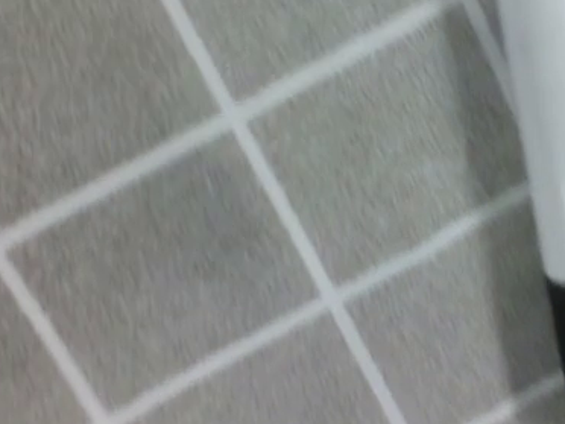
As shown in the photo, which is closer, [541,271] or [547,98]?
[547,98]

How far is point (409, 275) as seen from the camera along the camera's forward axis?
17.5cm

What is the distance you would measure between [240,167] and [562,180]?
0.057 meters

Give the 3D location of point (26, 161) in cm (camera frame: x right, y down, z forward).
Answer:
(-4.4, -0.9, 16.2)

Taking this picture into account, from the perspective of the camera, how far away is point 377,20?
0.536ft

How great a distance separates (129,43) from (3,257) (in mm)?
44

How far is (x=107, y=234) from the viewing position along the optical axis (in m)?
0.167

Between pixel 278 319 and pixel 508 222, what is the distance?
48 mm

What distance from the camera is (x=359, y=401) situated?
0.590ft

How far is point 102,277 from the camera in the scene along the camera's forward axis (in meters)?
0.168

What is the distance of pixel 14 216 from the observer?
0.164m

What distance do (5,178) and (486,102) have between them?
87mm

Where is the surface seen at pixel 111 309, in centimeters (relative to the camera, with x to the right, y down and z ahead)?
(-3.1, 1.8, 17.0)

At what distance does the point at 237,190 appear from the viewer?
16.7cm

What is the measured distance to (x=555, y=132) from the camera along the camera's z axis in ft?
0.521

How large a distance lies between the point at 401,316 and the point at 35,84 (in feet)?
0.261

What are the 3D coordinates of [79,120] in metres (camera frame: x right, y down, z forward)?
(-0.035, -0.016, 0.161)

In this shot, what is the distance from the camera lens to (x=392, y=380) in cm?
18.0

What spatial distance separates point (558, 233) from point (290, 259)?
49 millimetres
